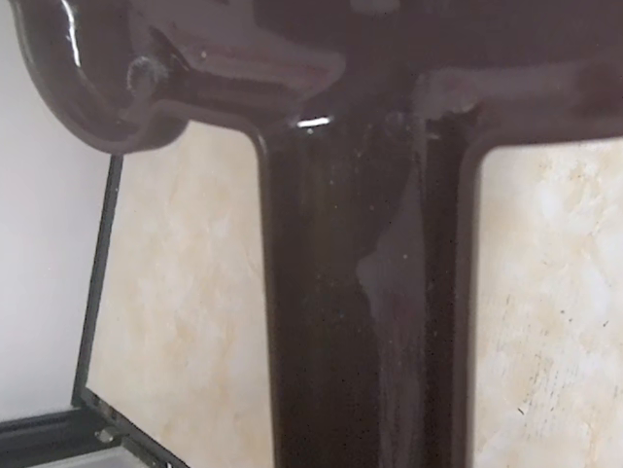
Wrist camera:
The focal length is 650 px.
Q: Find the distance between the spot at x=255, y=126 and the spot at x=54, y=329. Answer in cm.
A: Approx. 58.4 cm
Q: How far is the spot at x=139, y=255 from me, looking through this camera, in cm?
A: Approx. 56.6 cm
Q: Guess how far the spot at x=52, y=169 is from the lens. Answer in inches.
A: Approx. 23.6 in
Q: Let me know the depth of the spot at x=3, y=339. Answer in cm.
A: Approx. 60.1 cm
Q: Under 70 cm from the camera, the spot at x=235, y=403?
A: Yes
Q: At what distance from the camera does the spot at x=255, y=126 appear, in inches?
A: Approx. 3.5 in
